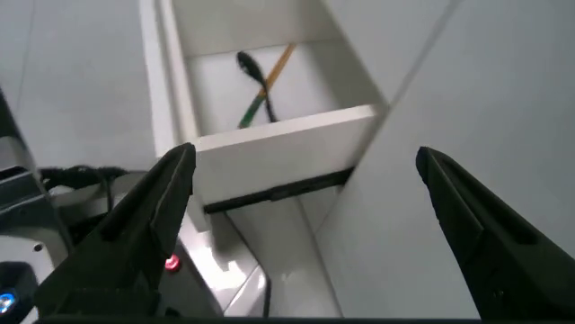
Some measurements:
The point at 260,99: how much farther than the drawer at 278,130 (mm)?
212
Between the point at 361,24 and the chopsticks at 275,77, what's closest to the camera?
point at 361,24
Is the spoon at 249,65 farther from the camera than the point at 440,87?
yes
